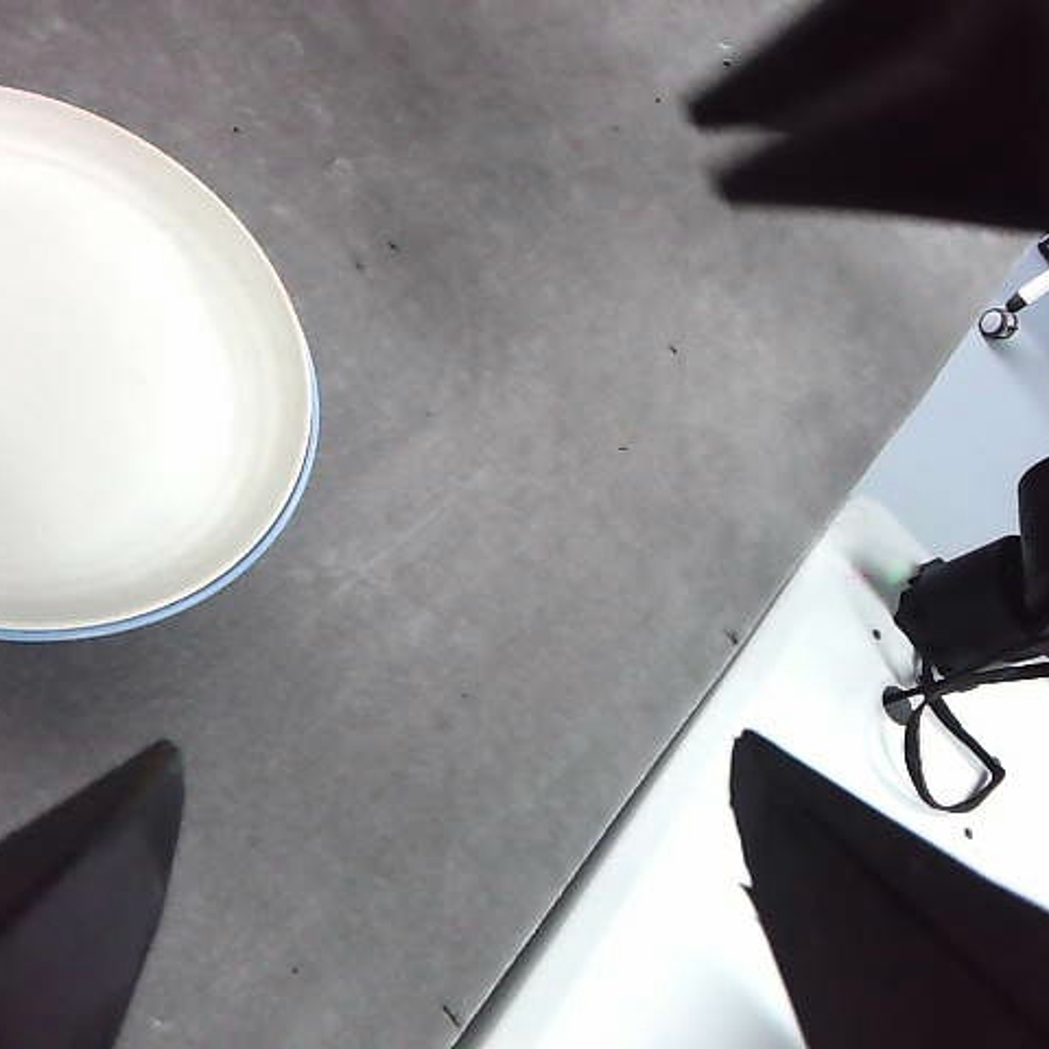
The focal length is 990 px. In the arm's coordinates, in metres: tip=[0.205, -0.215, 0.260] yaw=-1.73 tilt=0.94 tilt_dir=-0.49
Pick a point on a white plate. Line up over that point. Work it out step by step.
White plate: pixel (33, 394)
Going straight down, the gripper lands at: (160, 960)
Offset right in the picture ≈ -0.072 m
Offset up in the picture ≈ 0.157 m
Picture right, in the arm's axes = (cos(yaw), sin(yaw)) = (cos(-1.73), sin(-1.73)) = (-0.159, -0.987)
Picture up, in the arm's axes = (-sin(yaw), cos(yaw)) = (0.987, -0.159)
Move = offset right · picture right + offset up · picture up = -0.072 · (-0.159, -0.987) + 0.157 · (0.987, -0.159) = (0.166, 0.046) m
New position = tip + move = (0.205, -0.215) + (0.166, 0.046) = (0.371, -0.169) m
Distance to move = √(0.166² + 0.046²) = 0.172 m
Already lined up (within 0.02 m)? 0.172 ≥ 0.02, so no
